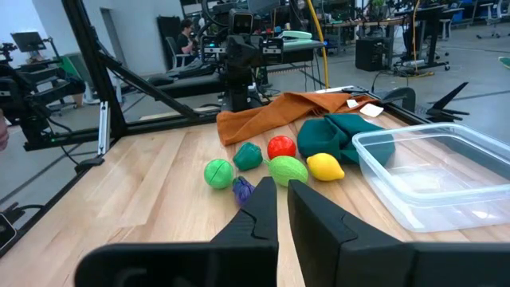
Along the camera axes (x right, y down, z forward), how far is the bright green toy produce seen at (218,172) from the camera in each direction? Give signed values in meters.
-0.054, 0.043, 0.419

